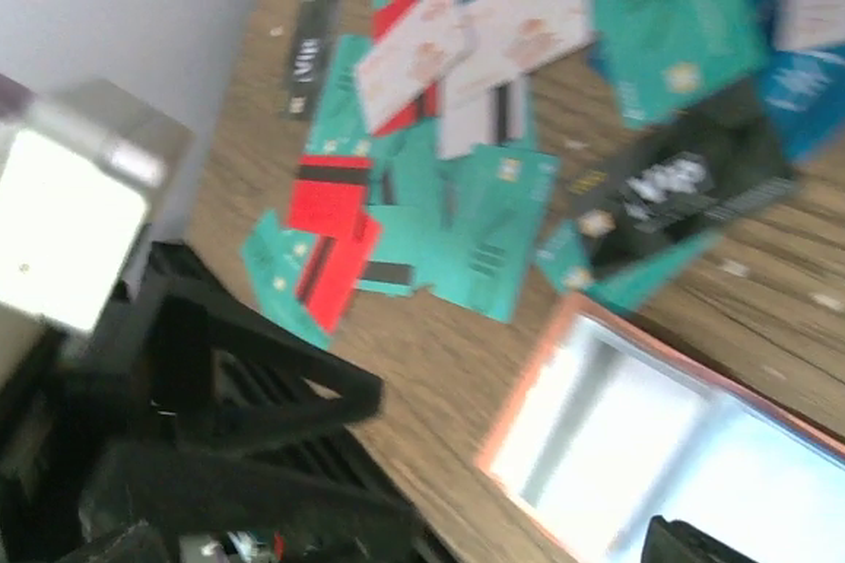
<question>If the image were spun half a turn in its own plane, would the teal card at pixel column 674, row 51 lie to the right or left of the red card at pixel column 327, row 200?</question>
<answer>left</answer>
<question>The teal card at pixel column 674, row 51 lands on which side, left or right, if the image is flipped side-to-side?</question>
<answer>left</answer>
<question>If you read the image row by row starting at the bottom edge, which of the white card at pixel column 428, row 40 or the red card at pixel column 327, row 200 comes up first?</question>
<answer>the red card</answer>
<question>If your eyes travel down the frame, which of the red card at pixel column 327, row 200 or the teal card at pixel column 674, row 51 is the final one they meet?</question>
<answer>the red card</answer>
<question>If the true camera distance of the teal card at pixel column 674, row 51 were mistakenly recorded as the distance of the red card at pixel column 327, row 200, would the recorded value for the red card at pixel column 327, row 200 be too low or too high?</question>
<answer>too low</answer>
